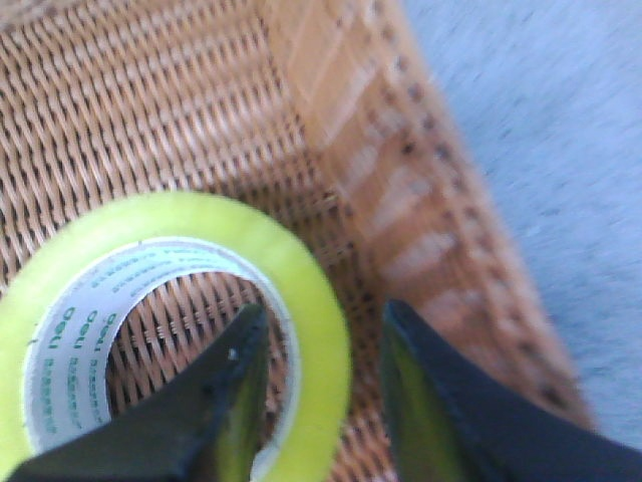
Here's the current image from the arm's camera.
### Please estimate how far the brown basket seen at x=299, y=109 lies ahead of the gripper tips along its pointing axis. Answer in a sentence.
In the pointing direction, the distance still to close between the jaws and the brown basket seen at x=299, y=109 is 12.0cm.

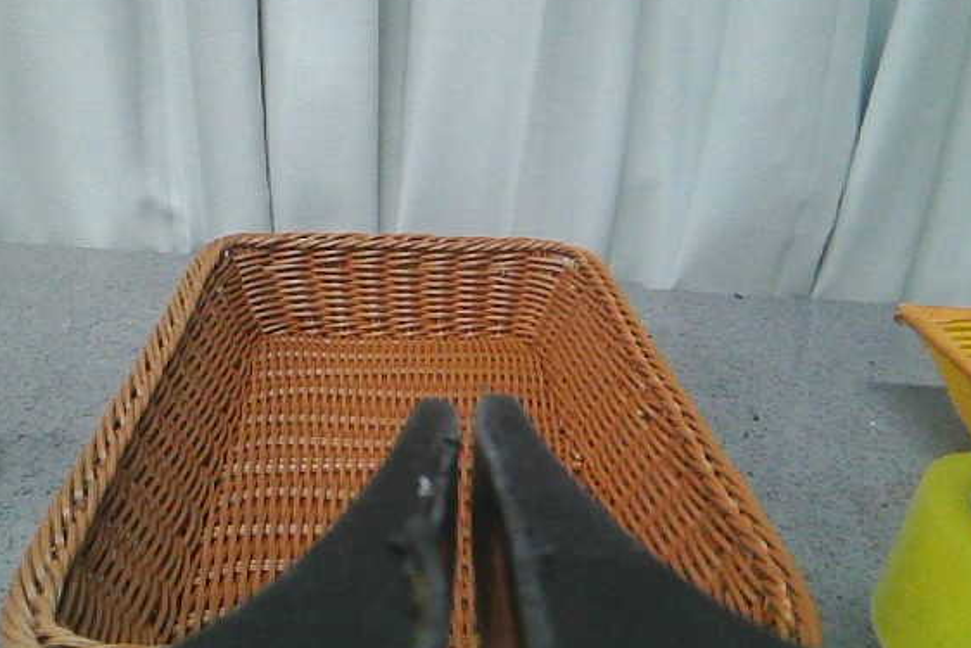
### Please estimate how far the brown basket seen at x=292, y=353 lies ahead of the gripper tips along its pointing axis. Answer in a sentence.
In the pointing direction, the distance still to close between the jaws and the brown basket seen at x=292, y=353 is 34.8cm.

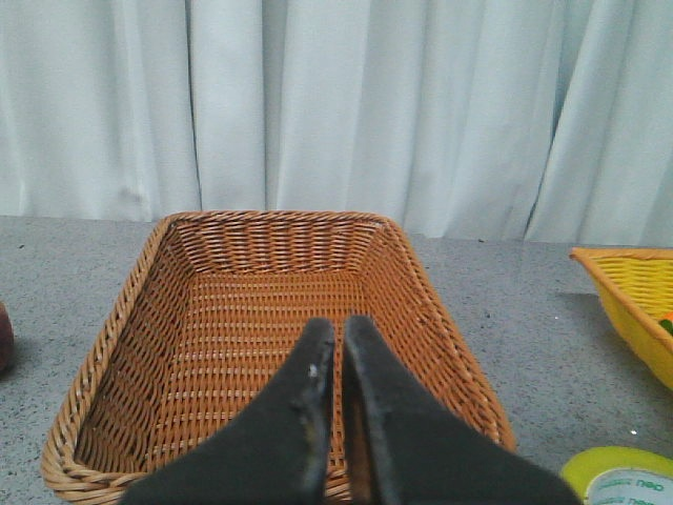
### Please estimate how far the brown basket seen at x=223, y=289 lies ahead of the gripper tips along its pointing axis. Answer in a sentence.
In the pointing direction, the distance still to close between the jaws and the brown basket seen at x=223, y=289 is 35.0cm.

